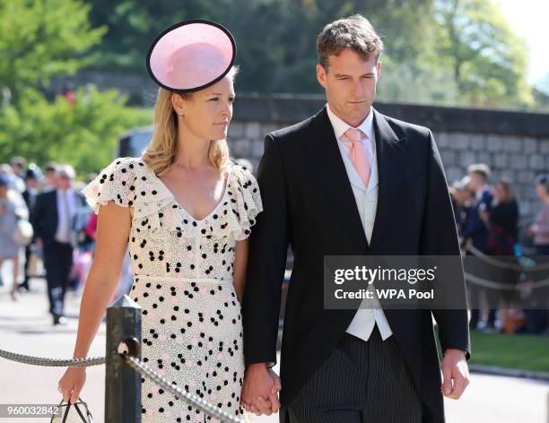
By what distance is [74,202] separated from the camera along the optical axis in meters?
15.3

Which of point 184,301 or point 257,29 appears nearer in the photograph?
point 184,301

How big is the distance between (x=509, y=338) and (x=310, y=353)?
9.56 metres

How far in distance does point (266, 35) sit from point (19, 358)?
170ft

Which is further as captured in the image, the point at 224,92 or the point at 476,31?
the point at 476,31

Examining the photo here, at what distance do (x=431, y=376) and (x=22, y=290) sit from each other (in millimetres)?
15847

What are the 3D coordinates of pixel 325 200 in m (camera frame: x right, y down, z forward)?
(0.20, -0.04, 4.81)

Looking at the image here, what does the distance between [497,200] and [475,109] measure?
631cm

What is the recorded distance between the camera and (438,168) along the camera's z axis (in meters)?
4.93

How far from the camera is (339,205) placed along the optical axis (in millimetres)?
4785

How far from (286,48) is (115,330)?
5357 cm

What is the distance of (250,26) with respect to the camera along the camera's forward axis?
186 feet

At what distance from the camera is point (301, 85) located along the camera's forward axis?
54750 millimetres

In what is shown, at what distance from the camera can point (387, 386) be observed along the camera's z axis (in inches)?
183

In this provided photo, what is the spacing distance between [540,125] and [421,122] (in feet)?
7.24

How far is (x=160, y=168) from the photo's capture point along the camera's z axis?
482 cm

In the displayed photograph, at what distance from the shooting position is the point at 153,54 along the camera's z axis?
4965 millimetres

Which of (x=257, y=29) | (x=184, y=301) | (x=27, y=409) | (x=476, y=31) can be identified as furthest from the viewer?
(x=476, y=31)

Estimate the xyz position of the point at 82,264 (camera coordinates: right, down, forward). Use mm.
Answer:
(-3124, 867, 20062)

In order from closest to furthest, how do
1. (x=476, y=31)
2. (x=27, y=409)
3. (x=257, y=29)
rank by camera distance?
(x=27, y=409) < (x=257, y=29) < (x=476, y=31)

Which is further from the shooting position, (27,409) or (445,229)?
(27,409)

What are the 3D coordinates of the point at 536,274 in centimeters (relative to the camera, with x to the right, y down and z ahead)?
(312, 75, 1469)

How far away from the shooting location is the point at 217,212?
4.77 m
